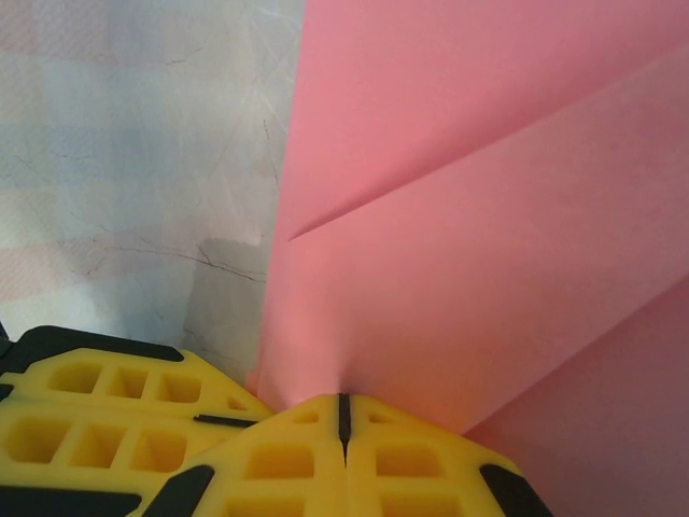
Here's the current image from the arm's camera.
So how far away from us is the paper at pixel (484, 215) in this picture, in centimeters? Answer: around 6.7 cm
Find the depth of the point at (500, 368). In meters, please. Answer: around 0.069 m
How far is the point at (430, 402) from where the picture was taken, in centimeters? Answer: around 7.8 cm
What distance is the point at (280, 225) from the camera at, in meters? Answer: around 0.098 m
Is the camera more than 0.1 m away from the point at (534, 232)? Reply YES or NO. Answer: NO
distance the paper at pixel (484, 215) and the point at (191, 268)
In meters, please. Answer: around 0.090 m
